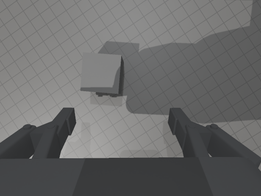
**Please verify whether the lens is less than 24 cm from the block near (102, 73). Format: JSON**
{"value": true}

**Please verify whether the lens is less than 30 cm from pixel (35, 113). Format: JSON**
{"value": true}

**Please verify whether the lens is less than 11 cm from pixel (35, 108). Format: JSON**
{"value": false}

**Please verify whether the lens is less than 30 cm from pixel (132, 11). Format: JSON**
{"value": true}

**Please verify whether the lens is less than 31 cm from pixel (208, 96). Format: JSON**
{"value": true}

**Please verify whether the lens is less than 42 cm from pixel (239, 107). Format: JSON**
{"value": true}

